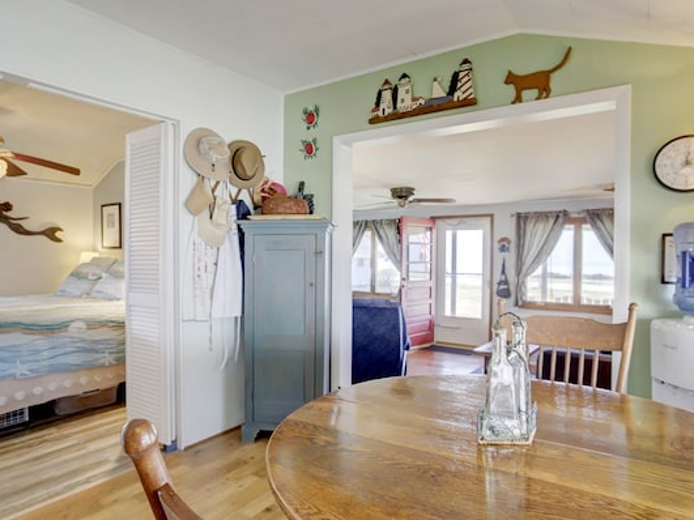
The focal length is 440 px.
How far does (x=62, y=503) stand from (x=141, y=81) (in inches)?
87.7

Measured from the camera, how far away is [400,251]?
7.36 meters

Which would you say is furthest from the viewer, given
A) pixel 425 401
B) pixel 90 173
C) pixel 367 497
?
pixel 90 173

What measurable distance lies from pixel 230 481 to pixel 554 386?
1709 millimetres

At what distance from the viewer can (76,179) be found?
5.08 m

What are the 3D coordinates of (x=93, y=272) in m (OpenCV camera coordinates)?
(-2.62, 0.13, 4.39)

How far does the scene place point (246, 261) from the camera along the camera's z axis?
2.87m

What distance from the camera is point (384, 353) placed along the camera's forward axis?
412 centimetres

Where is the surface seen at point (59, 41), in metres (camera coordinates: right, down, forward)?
(-1.37, -1.05, 2.02)

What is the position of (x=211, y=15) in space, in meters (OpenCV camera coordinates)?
(-0.69, -1.23, 2.17)

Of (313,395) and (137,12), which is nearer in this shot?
(137,12)

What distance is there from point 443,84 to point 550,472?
230cm

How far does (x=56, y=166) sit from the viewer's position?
347 centimetres

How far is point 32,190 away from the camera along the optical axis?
483 centimetres

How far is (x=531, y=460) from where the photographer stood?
942mm

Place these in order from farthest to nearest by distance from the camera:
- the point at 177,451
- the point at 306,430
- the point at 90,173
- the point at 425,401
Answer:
the point at 90,173 → the point at 177,451 → the point at 425,401 → the point at 306,430

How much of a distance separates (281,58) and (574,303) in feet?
18.8

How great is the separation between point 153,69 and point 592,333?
2556 millimetres

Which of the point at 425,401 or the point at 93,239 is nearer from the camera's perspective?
the point at 425,401

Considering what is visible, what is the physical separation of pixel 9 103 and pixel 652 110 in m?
4.21

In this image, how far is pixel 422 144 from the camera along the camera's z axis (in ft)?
11.9

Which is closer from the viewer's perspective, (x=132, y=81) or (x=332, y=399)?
(x=332, y=399)

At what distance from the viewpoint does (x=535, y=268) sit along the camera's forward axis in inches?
267
